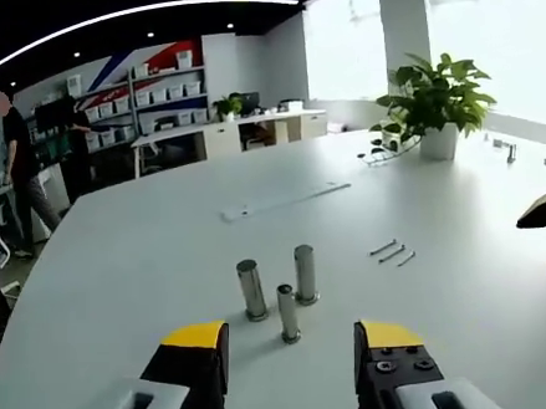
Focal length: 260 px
the spot at pixel <370, 47> observed depth: 296.3 cm.
the spot at pixel <175, 315> range from camera: 26.5 cm.
the spot at pixel <175, 315>–the spot at pixel <307, 277> distance: 15.4 cm.
farther item, the spot at pixel <157, 122> vs the spot at pixel <345, 226>: The spot at pixel <157, 122>.
closest to lens, the spot at pixel <307, 277> or the spot at pixel <77, 194>: The spot at pixel <307, 277>.
depth to the spot at pixel <112, 310>: 27.1 cm.
